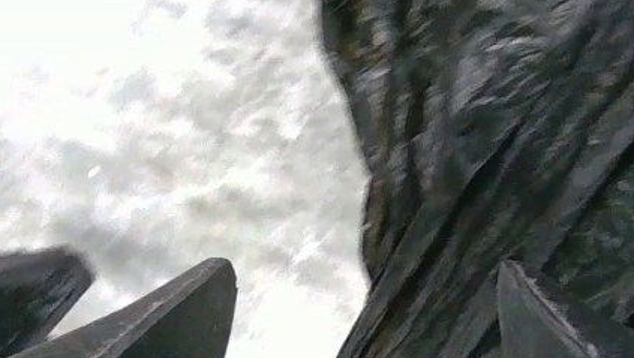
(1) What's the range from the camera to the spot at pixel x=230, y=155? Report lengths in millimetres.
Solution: 235 mm
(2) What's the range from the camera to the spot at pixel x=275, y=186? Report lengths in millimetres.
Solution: 229 mm
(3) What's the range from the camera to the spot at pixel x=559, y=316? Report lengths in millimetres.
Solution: 100 mm
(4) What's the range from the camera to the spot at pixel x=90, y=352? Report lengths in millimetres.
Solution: 93 mm
